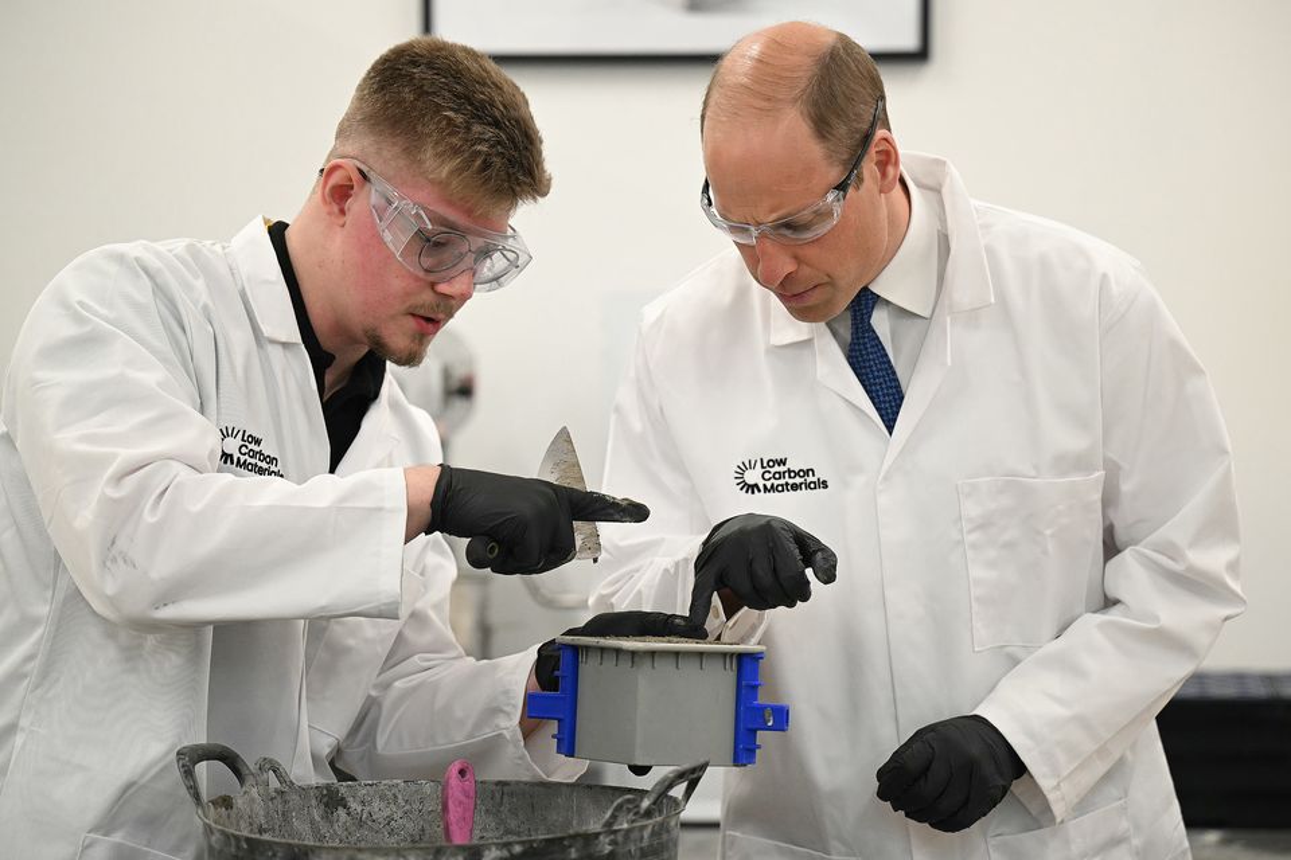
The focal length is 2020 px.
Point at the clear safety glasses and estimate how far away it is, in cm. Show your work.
Location: (443, 239)
Endpoints: (350, 160), (517, 274)
Span in the image = sqrt((517 - 350)^2 + (274 - 160)^2) = 202 px
Actual span: about 18.3 cm
Distance = focal length * actual span / span in the image = 2020 * 18.3 / 202 = 183.0 cm
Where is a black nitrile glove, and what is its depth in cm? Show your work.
Location: (518, 519)
Endpoints: (432, 513), (647, 516)
Span in the image = sqrt((647 - 432)^2 + (516 - 513)^2) = 215 px
Actual span: about 17.7 cm
Distance = focal length * actual span / span in the image = 2020 * 17.7 / 215 = 166.3 cm
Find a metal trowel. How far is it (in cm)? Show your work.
Location: (562, 476)
Endpoints: (487, 566), (577, 452)
Span in the image = sqrt((577 - 487)^2 + (566 - 452)^2) = 145 px
Actual span: about 12.9 cm
Distance = focal length * actual span / span in the image = 2020 * 12.9 / 145 = 179.7 cm
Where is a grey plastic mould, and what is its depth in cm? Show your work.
Location: (658, 700)
Endpoints: (577, 695), (781, 706)
Span in the image = sqrt((781 - 577)^2 + (706 - 695)^2) = 204 px
Actual span: about 16.4 cm
Distance = focal length * actual span / span in the image = 2020 * 16.4 / 204 = 162.4 cm
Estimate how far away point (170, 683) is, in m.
1.664
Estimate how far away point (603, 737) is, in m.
1.625
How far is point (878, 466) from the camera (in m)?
1.890
